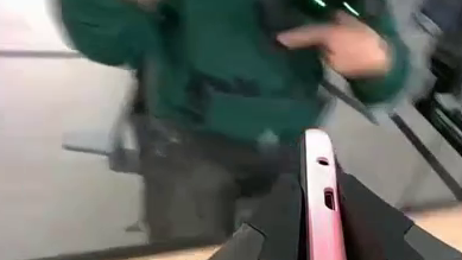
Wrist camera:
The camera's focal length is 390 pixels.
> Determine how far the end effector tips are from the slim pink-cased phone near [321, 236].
The distance separating the slim pink-cased phone near [321, 236] from the fingertips is 2.8 centimetres.
